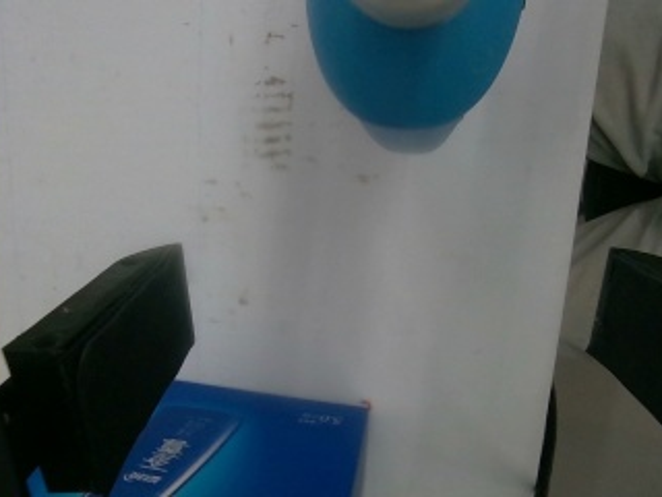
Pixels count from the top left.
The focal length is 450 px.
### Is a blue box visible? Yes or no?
Yes.

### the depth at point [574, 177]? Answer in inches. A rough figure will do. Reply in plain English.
Point [574, 177] is at a depth of 13 inches.

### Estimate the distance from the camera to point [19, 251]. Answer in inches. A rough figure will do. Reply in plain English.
From the viewpoint of this photo, point [19, 251] is 16 inches away.

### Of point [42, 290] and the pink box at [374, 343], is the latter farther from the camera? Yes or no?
This photo doesn't show any pink box.

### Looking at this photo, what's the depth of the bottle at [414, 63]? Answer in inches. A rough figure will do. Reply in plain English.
As far as I can tell, the bottle at [414, 63] is 4 inches from the camera.

